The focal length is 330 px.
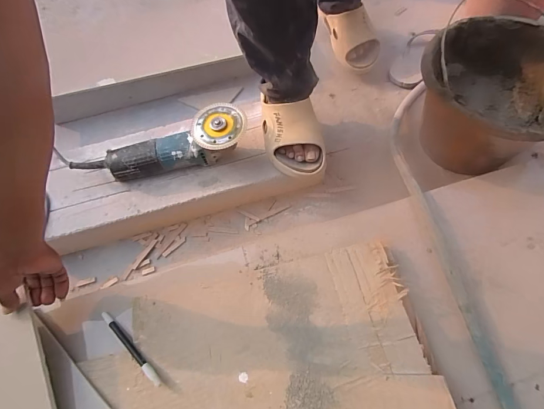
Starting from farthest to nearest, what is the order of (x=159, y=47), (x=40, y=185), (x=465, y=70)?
(x=159, y=47) > (x=465, y=70) > (x=40, y=185)

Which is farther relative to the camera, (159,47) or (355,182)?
(159,47)

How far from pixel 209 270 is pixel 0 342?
312 mm

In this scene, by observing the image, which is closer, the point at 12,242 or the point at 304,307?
the point at 12,242

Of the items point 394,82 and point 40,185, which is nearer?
point 40,185

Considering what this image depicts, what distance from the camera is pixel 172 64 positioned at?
105.4 cm

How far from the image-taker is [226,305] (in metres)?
0.487

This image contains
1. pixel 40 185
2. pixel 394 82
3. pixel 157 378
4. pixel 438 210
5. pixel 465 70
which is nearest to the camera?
pixel 40 185

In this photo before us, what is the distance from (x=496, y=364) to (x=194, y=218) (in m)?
0.553

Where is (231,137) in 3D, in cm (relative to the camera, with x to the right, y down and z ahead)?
(-7.1, -11.8, 58.2)

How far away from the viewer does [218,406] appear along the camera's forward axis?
16.90 inches

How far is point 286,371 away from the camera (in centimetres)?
44.5

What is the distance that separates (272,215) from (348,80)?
411 mm

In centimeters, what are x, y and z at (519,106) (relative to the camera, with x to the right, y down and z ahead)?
(48.8, -19.2, 64.1)

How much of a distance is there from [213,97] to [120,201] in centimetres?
35.6

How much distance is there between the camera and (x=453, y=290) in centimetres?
50.0

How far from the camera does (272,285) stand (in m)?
0.499

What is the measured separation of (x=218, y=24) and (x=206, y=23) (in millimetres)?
39

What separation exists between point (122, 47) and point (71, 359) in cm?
87.7

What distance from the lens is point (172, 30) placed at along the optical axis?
1.039 meters

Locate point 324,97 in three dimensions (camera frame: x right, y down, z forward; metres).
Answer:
(0.127, -0.258, 0.799)

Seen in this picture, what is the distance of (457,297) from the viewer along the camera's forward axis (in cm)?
49.3

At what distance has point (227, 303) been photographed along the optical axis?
0.488 m
